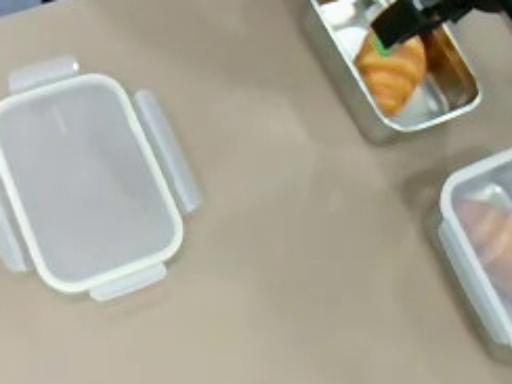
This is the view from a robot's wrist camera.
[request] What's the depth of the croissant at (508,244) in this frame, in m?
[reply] 0.683 m
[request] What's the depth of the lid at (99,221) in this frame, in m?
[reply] 0.629 m
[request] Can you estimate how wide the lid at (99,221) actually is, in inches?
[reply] 5.1 in
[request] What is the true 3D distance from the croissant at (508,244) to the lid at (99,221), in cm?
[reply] 37.3 cm
